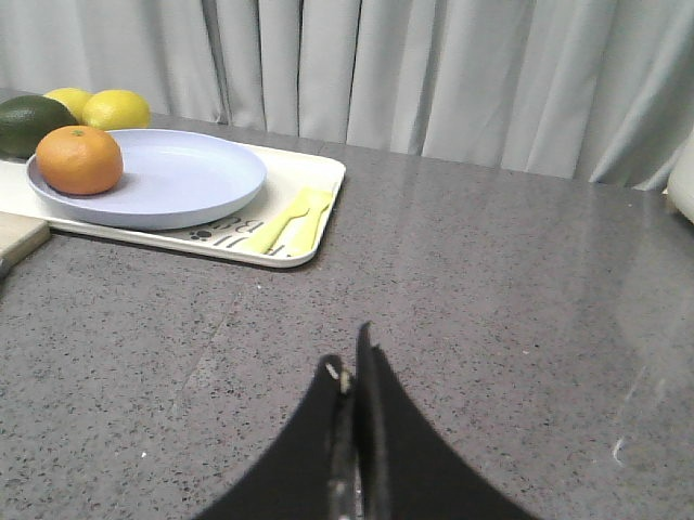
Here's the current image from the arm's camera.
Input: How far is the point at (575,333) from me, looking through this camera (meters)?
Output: 0.431 meters
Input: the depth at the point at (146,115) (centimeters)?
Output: 65.6 centimeters
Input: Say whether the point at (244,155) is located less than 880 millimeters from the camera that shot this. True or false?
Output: true
